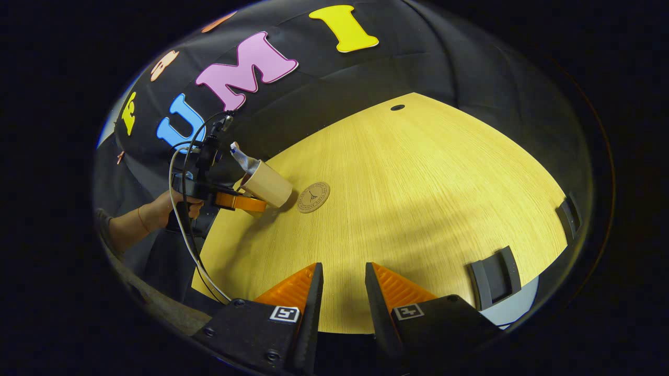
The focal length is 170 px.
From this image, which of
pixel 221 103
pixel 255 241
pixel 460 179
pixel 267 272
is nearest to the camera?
pixel 460 179

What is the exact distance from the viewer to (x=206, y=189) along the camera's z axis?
235 millimetres

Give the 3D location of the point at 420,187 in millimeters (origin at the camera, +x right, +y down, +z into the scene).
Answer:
(129, -8, 233)

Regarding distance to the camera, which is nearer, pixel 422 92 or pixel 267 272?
pixel 267 272

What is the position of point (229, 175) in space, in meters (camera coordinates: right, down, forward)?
(-0.601, -0.109, 0.819)

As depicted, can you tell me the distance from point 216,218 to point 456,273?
100.5 cm

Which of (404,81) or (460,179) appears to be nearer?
(460,179)

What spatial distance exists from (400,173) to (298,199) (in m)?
0.244

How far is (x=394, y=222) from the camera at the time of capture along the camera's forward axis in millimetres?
220

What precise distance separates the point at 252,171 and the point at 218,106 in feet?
1.714

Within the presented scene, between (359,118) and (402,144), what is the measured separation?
0.311 meters

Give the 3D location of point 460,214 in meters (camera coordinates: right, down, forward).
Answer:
(0.156, 0.031, 0.166)

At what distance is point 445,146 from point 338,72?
49.7 cm

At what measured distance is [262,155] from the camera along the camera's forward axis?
763 millimetres

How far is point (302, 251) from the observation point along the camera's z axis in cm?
27.4

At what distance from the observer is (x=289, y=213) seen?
0.382 m

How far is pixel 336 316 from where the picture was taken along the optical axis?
15.9 cm

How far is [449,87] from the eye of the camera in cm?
43.1

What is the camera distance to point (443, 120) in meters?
0.306

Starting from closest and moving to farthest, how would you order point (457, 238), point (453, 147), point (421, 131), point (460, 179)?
point (457, 238), point (460, 179), point (453, 147), point (421, 131)

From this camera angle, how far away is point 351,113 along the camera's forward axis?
0.631 m

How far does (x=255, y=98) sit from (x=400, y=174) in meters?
0.625
